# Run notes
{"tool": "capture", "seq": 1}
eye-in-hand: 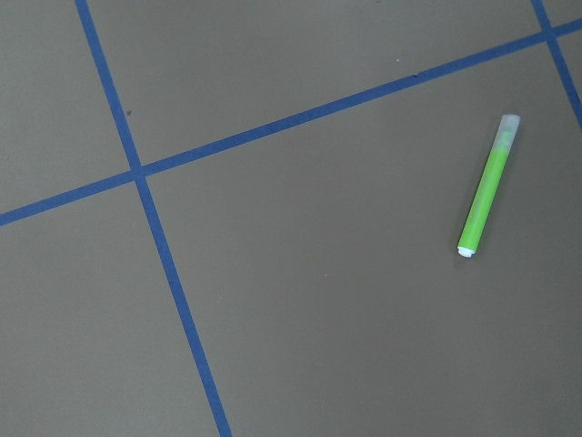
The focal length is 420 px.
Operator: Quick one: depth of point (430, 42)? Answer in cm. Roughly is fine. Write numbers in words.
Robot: Thirty-nine centimetres
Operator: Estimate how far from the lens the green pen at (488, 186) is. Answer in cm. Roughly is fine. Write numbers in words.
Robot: Thirty-seven centimetres
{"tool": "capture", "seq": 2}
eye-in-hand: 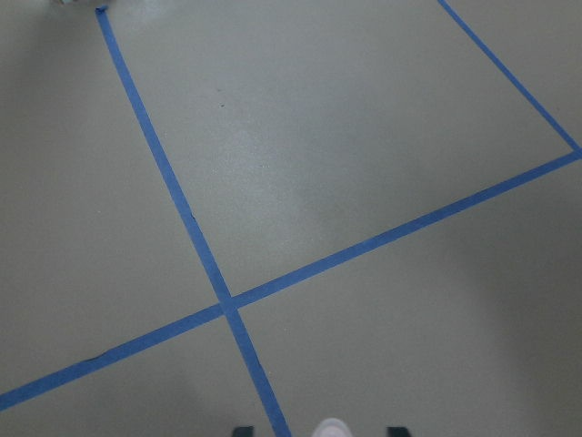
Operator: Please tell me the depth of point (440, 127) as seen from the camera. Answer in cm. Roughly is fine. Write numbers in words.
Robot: Forty-three centimetres
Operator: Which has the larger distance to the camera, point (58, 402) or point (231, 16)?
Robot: Point (231, 16)
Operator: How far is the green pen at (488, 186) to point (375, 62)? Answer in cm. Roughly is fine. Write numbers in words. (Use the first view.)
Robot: Fifteen centimetres
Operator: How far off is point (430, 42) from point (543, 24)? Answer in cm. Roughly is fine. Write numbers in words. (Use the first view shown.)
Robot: Eleven centimetres
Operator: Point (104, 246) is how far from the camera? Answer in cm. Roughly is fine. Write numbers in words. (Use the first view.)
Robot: Thirty-eight centimetres
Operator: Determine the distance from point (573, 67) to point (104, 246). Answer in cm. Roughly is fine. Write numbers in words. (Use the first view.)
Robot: Forty-six centimetres
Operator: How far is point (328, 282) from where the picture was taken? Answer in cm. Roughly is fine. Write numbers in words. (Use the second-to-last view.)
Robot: Thirty-eight centimetres
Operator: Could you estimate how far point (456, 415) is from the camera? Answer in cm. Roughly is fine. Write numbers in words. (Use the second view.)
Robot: Thirty centimetres
